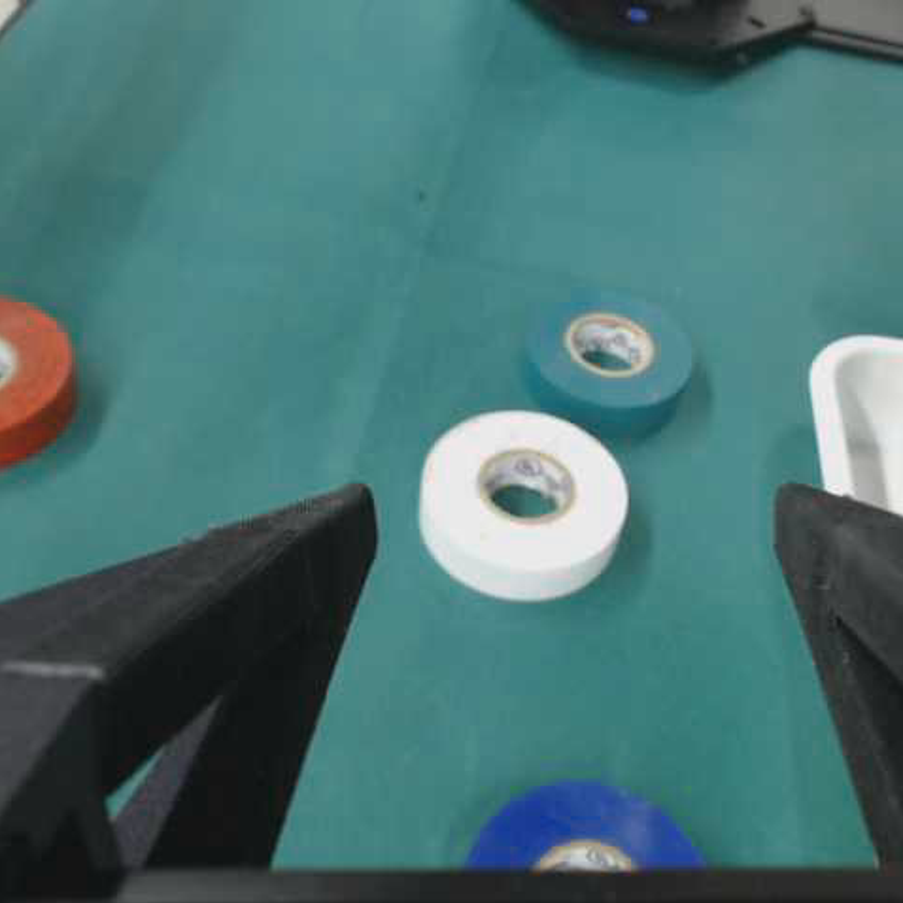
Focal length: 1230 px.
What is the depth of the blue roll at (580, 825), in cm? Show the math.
Actual span ≈ 5.8 cm
Endpoints: (484, 825), (677, 825)
Apparent span = 677 - 484 = 193 px
Distance = focal length * actual span / apparent span = 1230 * 5.8 / 193 = 37.0 cm
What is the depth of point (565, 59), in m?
0.66
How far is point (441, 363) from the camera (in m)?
0.50
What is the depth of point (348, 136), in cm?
58.6
